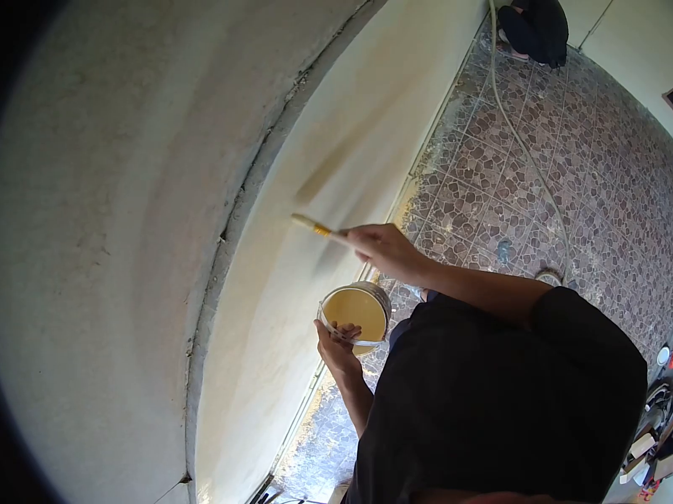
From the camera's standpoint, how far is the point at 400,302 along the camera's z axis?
4.585 feet

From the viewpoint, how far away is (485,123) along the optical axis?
1.219 m

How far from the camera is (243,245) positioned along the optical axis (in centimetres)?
35.2

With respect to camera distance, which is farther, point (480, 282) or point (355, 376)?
point (355, 376)

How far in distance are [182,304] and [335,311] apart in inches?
25.38

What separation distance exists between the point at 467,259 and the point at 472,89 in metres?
1.090

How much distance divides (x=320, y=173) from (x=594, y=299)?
1.758 meters

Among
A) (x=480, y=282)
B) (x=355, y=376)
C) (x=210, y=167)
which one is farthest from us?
(x=355, y=376)

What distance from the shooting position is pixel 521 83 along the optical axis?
1.105m

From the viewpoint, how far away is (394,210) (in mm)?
1363

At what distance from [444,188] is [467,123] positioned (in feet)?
1.471

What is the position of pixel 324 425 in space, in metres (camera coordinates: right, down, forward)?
(-0.128, 1.244, 1.564)

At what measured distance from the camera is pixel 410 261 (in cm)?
35.5

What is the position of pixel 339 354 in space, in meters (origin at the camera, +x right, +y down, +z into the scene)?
(0.001, 0.183, 0.440)

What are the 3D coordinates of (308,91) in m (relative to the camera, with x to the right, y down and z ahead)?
(-0.048, -0.230, 0.320)

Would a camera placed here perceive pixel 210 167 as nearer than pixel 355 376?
Yes

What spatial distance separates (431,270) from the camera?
1.149 ft

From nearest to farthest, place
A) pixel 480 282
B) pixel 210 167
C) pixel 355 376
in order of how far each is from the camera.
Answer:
pixel 210 167 < pixel 480 282 < pixel 355 376

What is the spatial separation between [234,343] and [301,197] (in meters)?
0.290

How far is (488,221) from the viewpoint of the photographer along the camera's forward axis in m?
1.231

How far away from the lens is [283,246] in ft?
1.544

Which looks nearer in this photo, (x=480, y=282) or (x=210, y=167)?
(x=210, y=167)

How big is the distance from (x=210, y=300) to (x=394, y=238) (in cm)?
29.3
